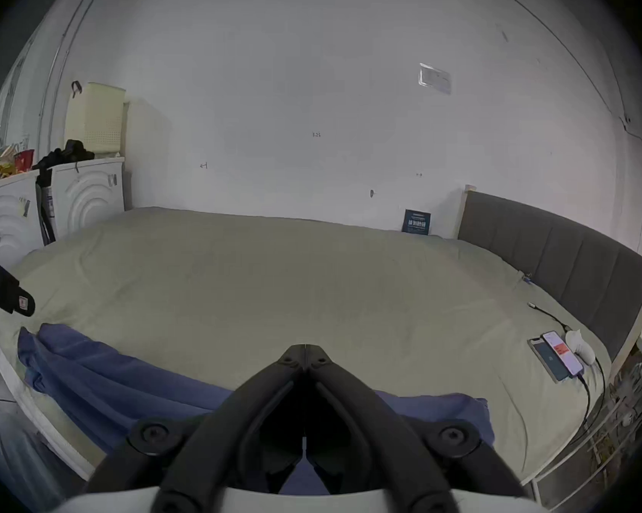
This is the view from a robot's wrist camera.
Let me know the depth of the point at column 213, row 231. Roughly is fine.
=> 30in
Estimate how far from the lens the point at column 261, row 207 is. Roughly is fine.
=> 46in
Which is the far one, the point at column 364, row 78 or the point at column 475, row 173?
=> The point at column 475, row 173
Looking at this photo, is the point at column 281, row 71 or the point at column 301, row 253 farther from where the picture was taken?
=> The point at column 281, row 71
Quick one: depth of the point at column 438, row 241? Roughly is fine.
=> 41in
